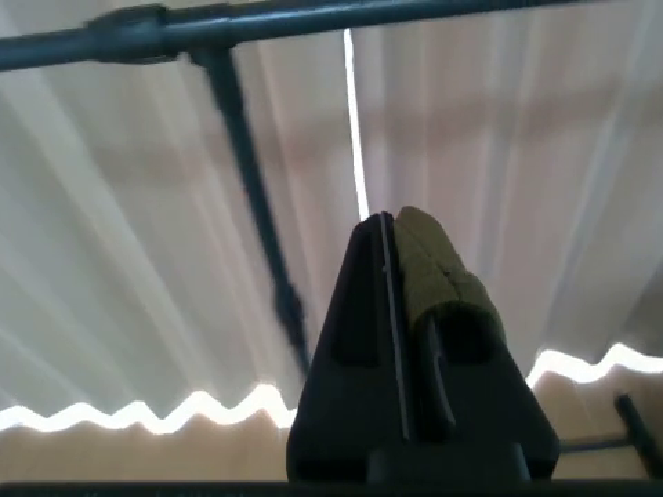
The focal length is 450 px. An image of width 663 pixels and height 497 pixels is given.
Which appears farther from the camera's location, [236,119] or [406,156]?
[406,156]

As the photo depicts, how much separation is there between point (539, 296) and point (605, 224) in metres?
0.215

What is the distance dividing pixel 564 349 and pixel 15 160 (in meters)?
1.225

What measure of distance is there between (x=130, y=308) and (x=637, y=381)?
4.171 ft

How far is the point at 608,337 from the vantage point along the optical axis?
1.077 metres

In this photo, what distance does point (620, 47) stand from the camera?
58.7cm

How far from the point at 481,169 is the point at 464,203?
0.244 feet

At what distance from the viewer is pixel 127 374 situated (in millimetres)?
1158

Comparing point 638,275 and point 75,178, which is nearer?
point 75,178

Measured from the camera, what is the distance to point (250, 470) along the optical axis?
1.139 m

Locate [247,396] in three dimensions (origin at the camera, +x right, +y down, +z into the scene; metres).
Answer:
(-0.229, 0.408, 1.245)

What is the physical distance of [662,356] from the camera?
1136 mm

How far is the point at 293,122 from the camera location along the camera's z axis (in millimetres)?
678

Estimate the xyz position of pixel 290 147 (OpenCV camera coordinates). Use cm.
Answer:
(-6.4, -15.9, 71.0)

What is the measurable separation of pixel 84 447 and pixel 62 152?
2.962 ft

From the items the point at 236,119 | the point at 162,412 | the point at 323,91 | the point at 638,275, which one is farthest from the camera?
the point at 162,412

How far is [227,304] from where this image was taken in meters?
0.976

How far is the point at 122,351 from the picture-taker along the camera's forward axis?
3.558 feet

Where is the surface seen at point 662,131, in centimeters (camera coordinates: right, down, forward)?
(53.4, -18.9, 68.6)

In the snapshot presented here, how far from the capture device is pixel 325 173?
2.412ft

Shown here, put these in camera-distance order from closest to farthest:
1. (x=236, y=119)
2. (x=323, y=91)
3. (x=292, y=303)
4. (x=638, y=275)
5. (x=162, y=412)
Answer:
(x=236, y=119)
(x=292, y=303)
(x=323, y=91)
(x=638, y=275)
(x=162, y=412)

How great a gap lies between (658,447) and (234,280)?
104.8 cm

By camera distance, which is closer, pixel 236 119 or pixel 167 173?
pixel 236 119
